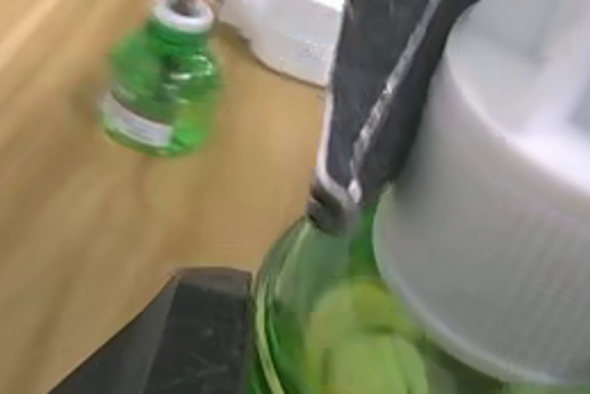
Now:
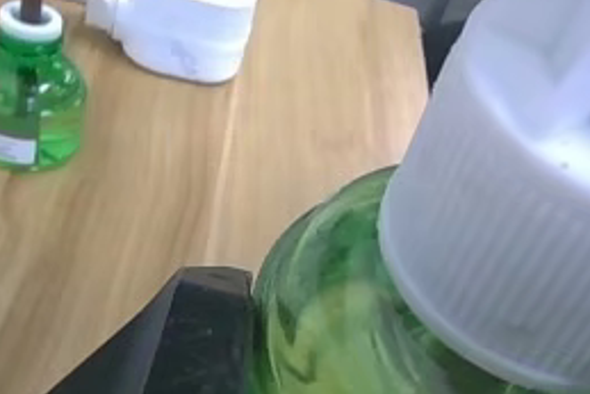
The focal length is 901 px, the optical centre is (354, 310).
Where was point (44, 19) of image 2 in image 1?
[195, 12]
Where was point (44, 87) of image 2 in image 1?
[186, 76]
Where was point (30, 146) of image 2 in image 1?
[166, 131]
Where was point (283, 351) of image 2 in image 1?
moved
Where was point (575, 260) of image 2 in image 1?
moved
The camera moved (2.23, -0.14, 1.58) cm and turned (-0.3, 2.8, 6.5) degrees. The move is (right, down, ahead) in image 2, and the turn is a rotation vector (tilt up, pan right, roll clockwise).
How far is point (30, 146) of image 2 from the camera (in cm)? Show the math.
Match in image 1: (166, 131)
Lens distortion: small
Without the rotation = (166, 131) rotated by (0.3, -2.8, -6.5) degrees = (100, 149)
Parallax in x = 100 - 30 = 70 px
Pixels from centre = 100 - 354 = -254 px
Depth = (focal length * move right - pixels from centre * move ahead) / parallax = (901 * 2.23 - (-254) * 1.58) / 70 = (2009.23 - (-401.32)) / 70 = 2410.55 / 70 = 34.4 cm
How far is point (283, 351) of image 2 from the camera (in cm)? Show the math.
Match in image 1: it moved, so can't triangulate
Depth by eye: about 7.6 cm
